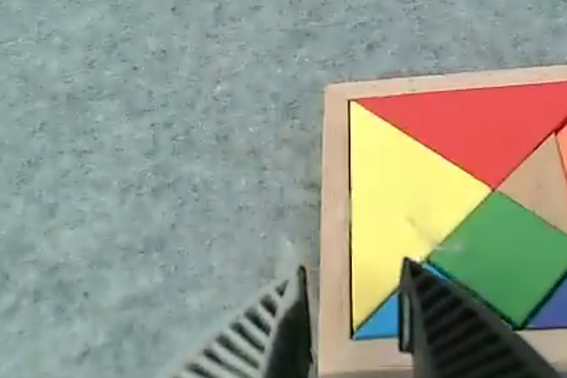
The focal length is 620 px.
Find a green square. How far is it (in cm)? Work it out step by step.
Pixel: (505, 251)
Edges: (464, 222), (553, 288)
Apparent size = sqrt((553 - 464)^2 + (288 - 222)^2) = 111 px
Real size ≈ 3.5 cm
Depth = focal length * real size / apparent size = 620 * 3.5 / 111 = 19.5 cm
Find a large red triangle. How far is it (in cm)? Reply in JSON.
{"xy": [483, 128], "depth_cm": 23.3}
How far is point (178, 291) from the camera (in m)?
0.211
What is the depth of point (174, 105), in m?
0.265
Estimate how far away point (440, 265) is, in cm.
19.9
